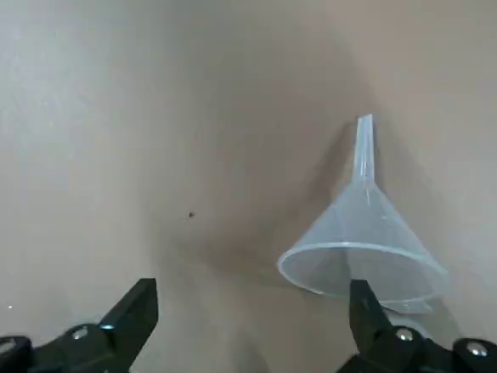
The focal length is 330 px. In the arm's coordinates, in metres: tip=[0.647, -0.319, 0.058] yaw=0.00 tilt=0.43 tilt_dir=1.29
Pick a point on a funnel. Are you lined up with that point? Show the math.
Funnel: pixel (359, 240)
Where the gripper would land: (250, 283)
Gap right in the picture ≈ 0.061 m
Gap up in the picture ≈ 0.024 m
Picture right, in the arm's axes = (cos(yaw), sin(yaw)) = (cos(0.00), sin(0.00)) = (1.000, 0.000)
Picture up, in the arm's axes = (-sin(yaw), cos(yaw)) = (0.000, 1.000)
Move = gap right × picture right + gap up × picture up = 0.061 × (1.000, 0.000) + 0.024 × (0.000, 1.000) = (0.061, 0.024) m
New position = tip + move = (0.647, -0.319) + (0.061, 0.024) = (0.708, -0.295) m
Length of the move = √(0.061² + 0.024²) = 0.066 m
Lined up (within 0.02 m)? 0.066 ≥ 0.02, so no
